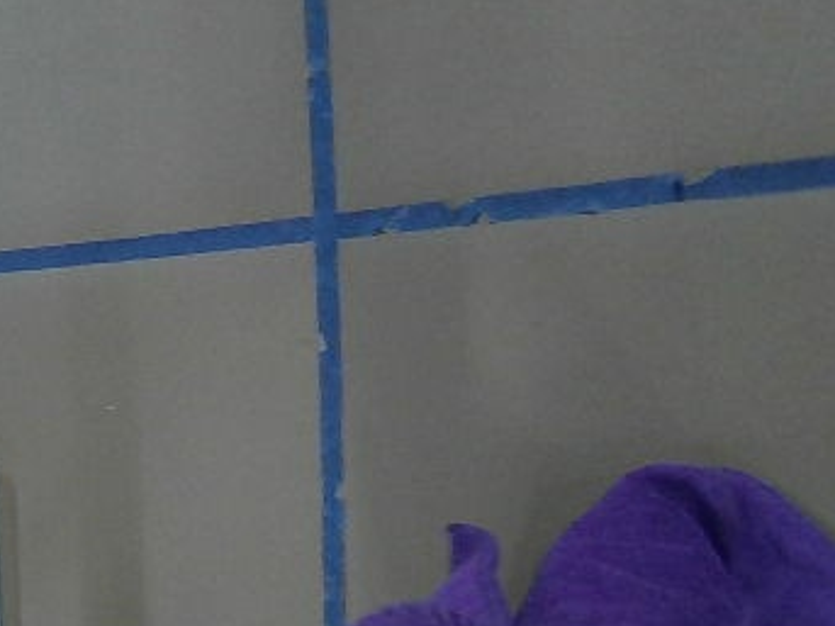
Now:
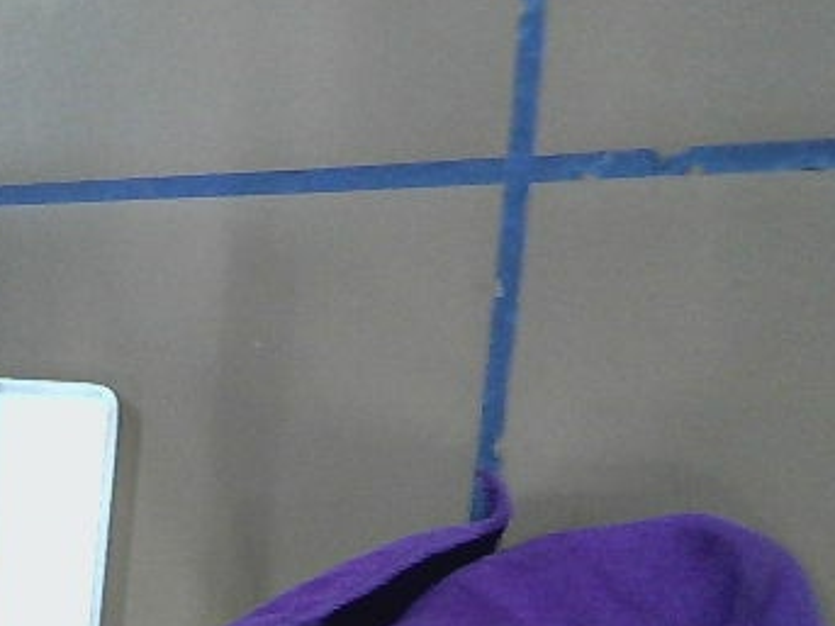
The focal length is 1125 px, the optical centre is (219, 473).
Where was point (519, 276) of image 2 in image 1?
[338, 329]
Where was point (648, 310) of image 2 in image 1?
[456, 355]
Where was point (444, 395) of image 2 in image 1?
[284, 447]
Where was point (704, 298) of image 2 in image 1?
[504, 340]
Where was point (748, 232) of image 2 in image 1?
[536, 276]
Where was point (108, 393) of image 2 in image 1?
out of view
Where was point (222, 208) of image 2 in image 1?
[62, 279]
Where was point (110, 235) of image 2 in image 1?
out of view
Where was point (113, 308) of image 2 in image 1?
out of view
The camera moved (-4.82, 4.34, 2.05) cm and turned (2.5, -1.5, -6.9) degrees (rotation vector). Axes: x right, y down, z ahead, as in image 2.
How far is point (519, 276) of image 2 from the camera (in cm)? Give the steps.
Match in image 1: (338, 329)
Lens distortion: small
Without the rotation = (338, 329) rotated by (-2.5, 1.5, 6.9) degrees = (381, 395)
Shift in x = 381 - 519 = -138 px
Pixels from centre = 381 - 219 = 162 px
Depth = (focal length * move right - pixels from centre * move ahead) / shift = (1125 * (-4.82) - 162 * 2.05) / (-138) = (-5422.5 - 332.1) / (-138) = -5754.6 / (-138) = 41.7 cm
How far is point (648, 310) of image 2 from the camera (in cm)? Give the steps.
Match in image 1: (456, 355)
Lens distortion: small
Without the rotation = (456, 355) rotated by (-2.5, 1.5, 6.9) degrees = (496, 435)
Shift in x = 496 - 648 = -152 px
Pixels from centre = 496 - 219 = 277 px
Depth = (focal length * move right - pixels from centre * move ahead) / shift = (1125 * (-4.82) - 277 * 2.05) / (-152) = (-5422.5 - 567.85) / (-152) = -5990.35 / (-152) = 39.4 cm
